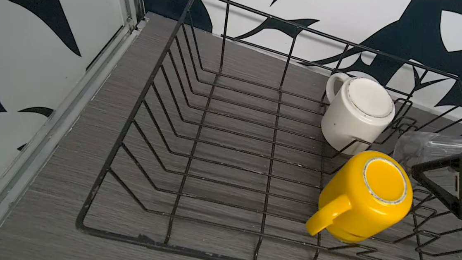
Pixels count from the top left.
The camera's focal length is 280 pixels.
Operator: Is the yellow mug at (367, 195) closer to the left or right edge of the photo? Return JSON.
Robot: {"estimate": "right"}
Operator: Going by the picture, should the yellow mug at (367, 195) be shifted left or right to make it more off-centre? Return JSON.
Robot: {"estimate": "right"}
